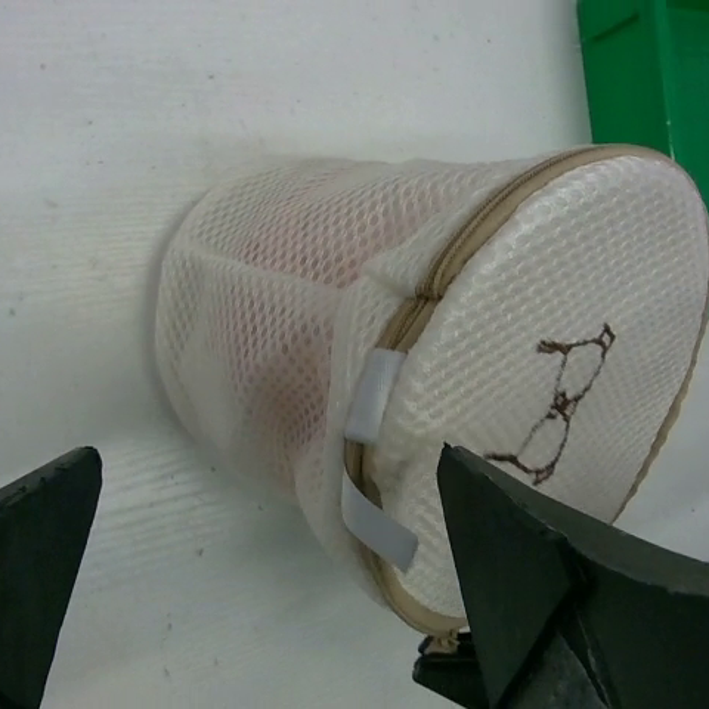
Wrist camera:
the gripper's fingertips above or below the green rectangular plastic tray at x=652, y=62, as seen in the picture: Below.
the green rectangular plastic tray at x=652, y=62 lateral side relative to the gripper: Right.
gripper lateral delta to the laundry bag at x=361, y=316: Right 2.3 centimetres.
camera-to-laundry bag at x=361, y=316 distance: 15.9 centimetres.
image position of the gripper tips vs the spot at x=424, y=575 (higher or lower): Higher.
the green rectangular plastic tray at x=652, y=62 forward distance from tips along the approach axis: 28.6 centimetres.
